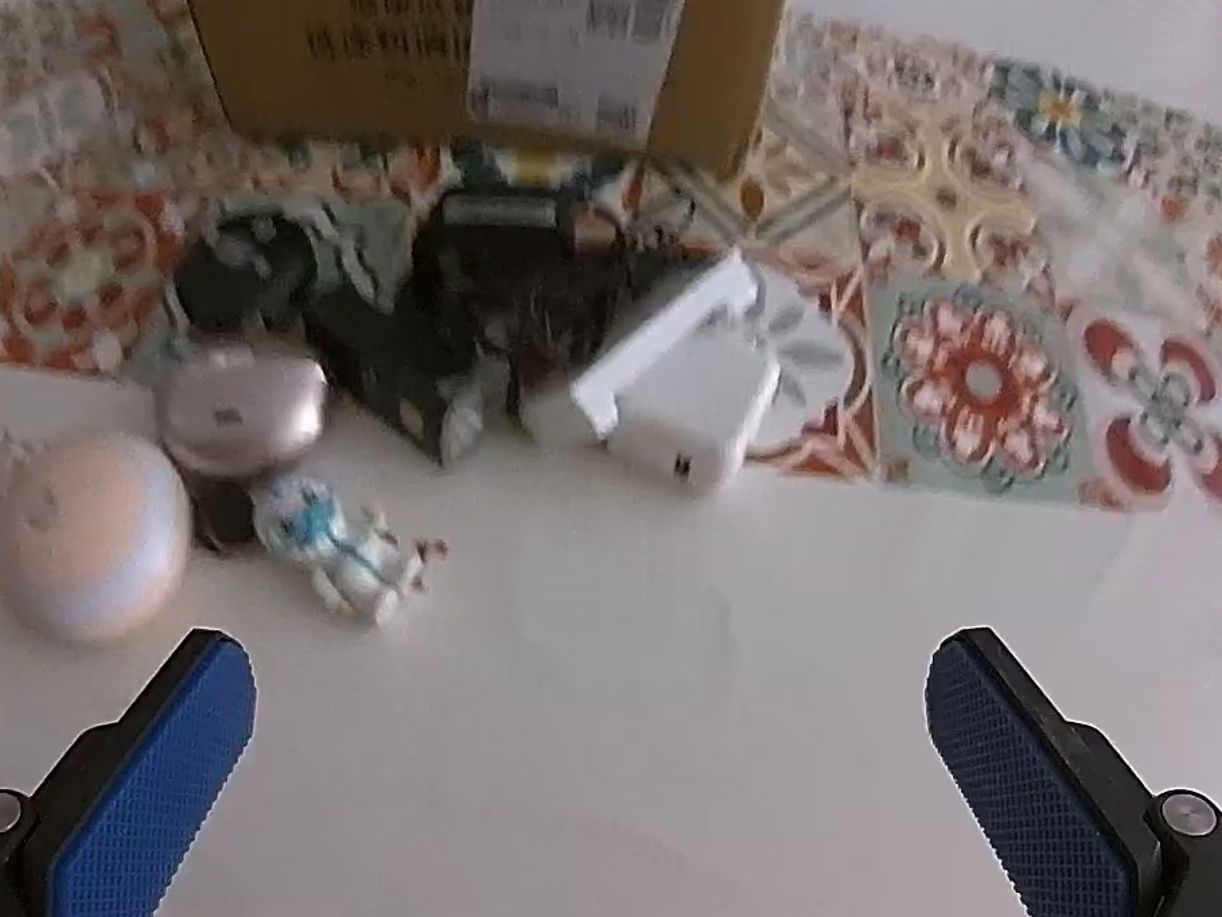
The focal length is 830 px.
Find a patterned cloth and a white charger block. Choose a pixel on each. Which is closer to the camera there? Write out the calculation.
Patterned cloth: at (1030, 284), depth ≈ 31.8 cm
White charger block: at (693, 412), depth ≈ 24.4 cm
Depths: 24.4 < 31.8
Answer: white charger block
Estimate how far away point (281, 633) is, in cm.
23.2
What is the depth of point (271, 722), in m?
0.217
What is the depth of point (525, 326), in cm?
25.8
